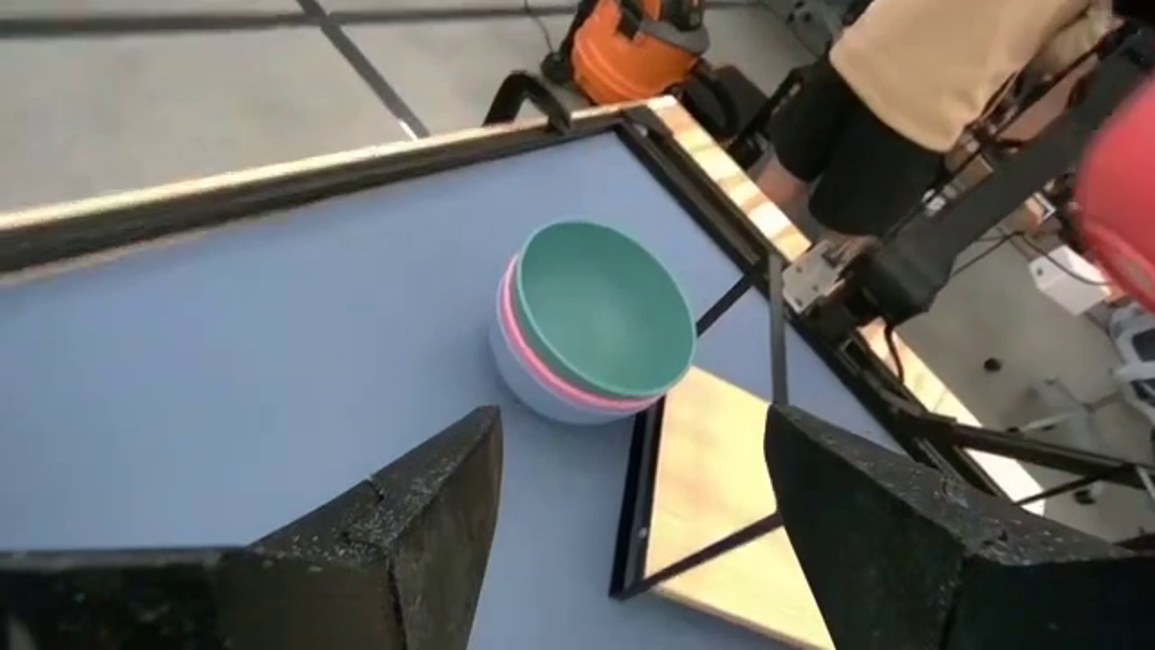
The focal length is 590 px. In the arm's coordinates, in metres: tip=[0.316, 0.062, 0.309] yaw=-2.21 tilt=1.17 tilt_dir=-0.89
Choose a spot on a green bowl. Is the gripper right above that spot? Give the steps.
Green bowl: at (600, 300)
Where the gripper would land: below the picture
Gap right in the picture ≈ 0.124 m
Gap up in the picture ≈ 0.287 m
Picture right, in the arm's axes = (cos(yaw), sin(yaw)) = (cos(-2.21), sin(-2.21)) = (-0.597, -0.803)
Picture up, in the arm's axes = (-sin(yaw), cos(yaw)) = (0.803, -0.597)
Move = gap right * picture right + gap up * picture up = 0.124 * (-0.597, -0.803) + 0.287 * (0.803, -0.597) = (0.156, -0.271) m
Goal = tip + move = (0.316, 0.062) + (0.156, -0.271) = (0.472, -0.209) m
Distance to move = sqrt(0.156^2 + (-0.271)^2) = 0.313 m
Lined up (within 0.02 m)? 0.313 >= 0.02, so no
